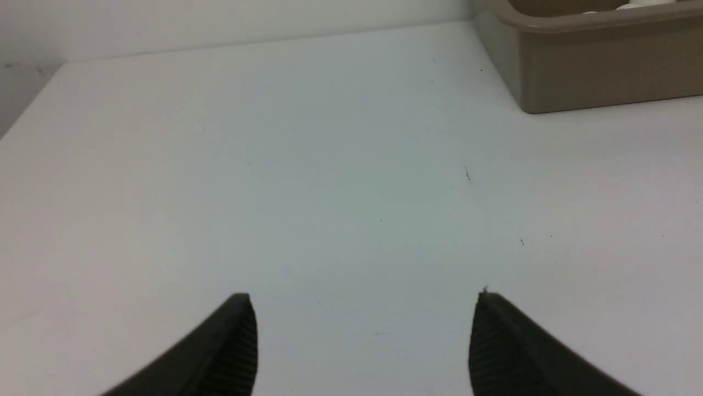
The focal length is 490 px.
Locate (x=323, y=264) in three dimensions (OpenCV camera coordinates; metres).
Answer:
(-0.018, 0.036, 0.298)

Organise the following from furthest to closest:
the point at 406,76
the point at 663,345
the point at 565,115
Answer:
the point at 406,76 → the point at 565,115 → the point at 663,345

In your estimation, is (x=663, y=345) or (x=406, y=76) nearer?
(x=663, y=345)

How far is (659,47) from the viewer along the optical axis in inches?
14.00

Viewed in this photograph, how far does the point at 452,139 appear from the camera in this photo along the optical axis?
1.249 ft

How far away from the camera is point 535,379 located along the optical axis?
0.275ft

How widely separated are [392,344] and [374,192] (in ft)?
0.39

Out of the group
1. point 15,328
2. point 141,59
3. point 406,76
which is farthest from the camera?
point 141,59

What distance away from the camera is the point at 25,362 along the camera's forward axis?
10.44 inches

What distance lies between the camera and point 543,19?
336mm

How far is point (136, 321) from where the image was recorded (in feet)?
0.92

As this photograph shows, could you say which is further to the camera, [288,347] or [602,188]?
[602,188]

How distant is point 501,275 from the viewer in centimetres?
28.3

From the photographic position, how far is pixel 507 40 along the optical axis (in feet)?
1.26

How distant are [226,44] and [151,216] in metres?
0.28

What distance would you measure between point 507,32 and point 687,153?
0.505 ft

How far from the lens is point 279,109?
0.43 m

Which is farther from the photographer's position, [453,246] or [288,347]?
[453,246]

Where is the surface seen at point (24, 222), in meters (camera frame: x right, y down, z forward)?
(-0.231, 0.013, 0.350)

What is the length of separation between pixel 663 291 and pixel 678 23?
19.4cm

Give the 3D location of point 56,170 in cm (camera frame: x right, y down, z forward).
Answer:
(-23.5, -2.7, 39.4)

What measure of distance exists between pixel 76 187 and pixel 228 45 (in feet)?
0.81
